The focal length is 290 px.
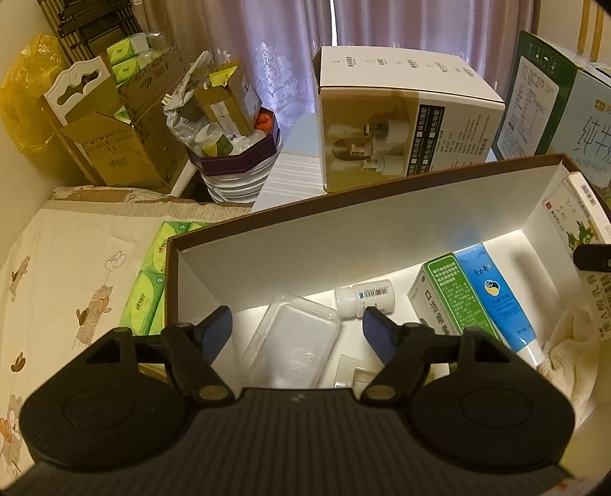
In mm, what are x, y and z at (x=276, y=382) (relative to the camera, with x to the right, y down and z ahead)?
(-17, 114, 212)

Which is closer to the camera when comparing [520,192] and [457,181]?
[457,181]

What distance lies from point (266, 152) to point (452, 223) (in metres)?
0.71

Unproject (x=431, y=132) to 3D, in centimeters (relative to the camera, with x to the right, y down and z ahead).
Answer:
(12.7, -10.4, 23.6)

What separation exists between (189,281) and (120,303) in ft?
1.85

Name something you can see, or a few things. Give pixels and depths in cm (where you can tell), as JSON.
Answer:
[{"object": "full bin", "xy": [233, 137], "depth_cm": 78.1}, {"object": "small white bottle", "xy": [367, 296], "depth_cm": 22.1}, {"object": "blue tube", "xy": [493, 298], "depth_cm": 21.5}, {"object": "clear plastic case", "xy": [294, 347]}, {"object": "green carton", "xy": [451, 298], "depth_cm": 17.7}]

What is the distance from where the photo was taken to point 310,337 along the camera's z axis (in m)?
0.23

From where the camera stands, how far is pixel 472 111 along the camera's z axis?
0.682 feet

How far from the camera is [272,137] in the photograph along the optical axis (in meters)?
0.83

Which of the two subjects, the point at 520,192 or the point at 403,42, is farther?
the point at 403,42

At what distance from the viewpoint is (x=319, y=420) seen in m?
0.05

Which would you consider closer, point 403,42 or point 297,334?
point 297,334

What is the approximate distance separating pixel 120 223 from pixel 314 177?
0.70 meters

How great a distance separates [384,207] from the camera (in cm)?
17.6

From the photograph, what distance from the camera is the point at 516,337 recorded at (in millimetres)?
182

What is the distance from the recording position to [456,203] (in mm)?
191

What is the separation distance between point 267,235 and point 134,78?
0.79 metres

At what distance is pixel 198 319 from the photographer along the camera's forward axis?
0.17 metres
